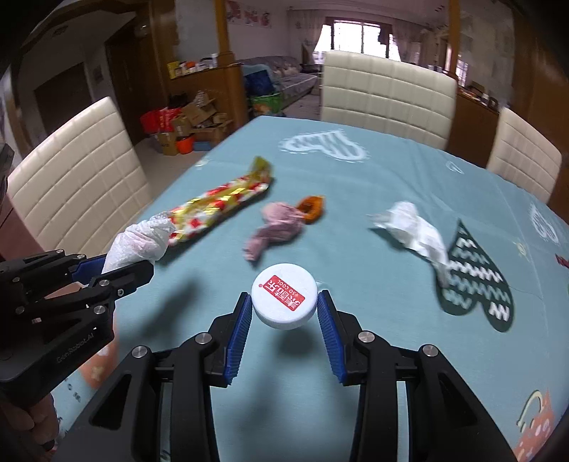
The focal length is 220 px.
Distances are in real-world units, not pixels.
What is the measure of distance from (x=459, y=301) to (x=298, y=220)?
20.0 centimetres

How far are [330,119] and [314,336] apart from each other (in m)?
0.605

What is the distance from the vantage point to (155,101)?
1895 millimetres

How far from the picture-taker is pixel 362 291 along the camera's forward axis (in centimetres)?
19.2

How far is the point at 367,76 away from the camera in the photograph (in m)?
0.445

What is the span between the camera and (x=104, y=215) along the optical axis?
1.524ft

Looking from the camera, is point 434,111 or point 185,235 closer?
point 185,235

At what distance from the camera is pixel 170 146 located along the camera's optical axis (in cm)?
204.2

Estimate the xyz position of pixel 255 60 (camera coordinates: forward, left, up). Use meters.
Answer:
(2.942, 0.520, 3.298)

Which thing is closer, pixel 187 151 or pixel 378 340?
pixel 378 340

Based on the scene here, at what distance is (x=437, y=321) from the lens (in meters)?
0.162

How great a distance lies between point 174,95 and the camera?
1836 mm

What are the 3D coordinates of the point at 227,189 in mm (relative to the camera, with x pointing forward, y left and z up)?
(271, 73, 68)

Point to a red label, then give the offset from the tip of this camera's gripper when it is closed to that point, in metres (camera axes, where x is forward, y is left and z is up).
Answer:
(283, 300), offset (-0.011, 0.002, 0.004)

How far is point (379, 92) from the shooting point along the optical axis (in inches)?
18.25

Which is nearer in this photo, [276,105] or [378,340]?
[378,340]

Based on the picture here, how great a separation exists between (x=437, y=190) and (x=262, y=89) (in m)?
2.636

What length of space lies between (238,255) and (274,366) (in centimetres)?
11.8
